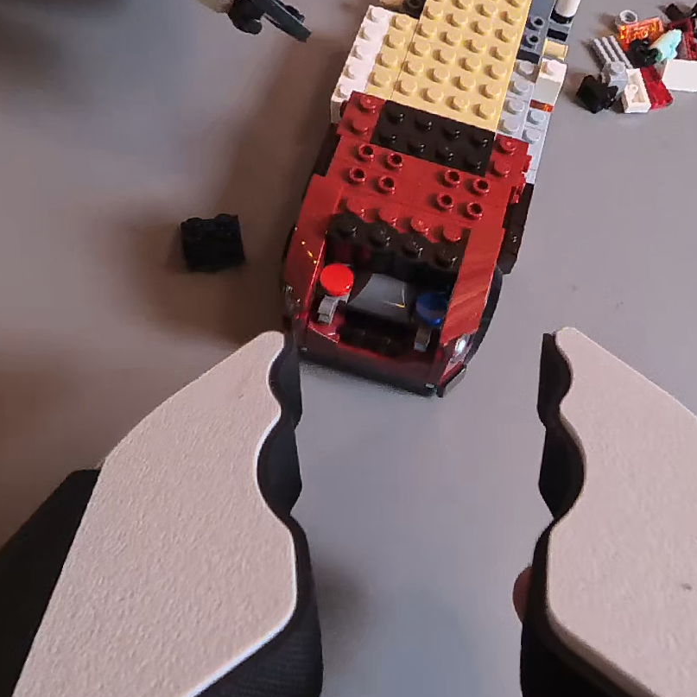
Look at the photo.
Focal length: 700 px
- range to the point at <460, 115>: 204 millimetres
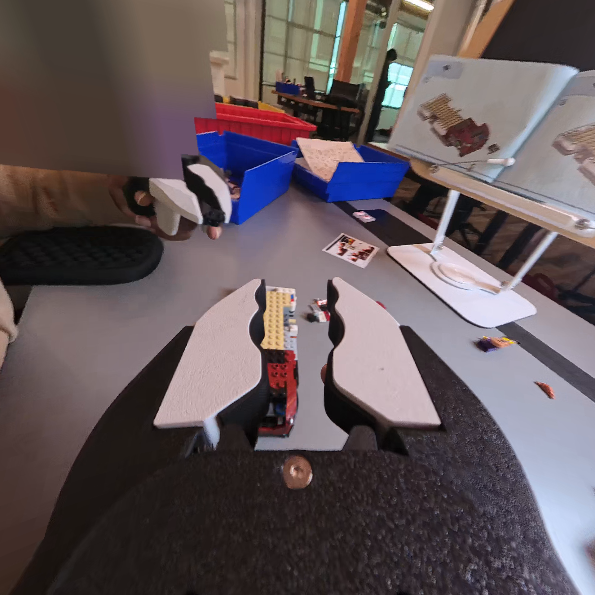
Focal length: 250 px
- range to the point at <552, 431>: 255 millimetres
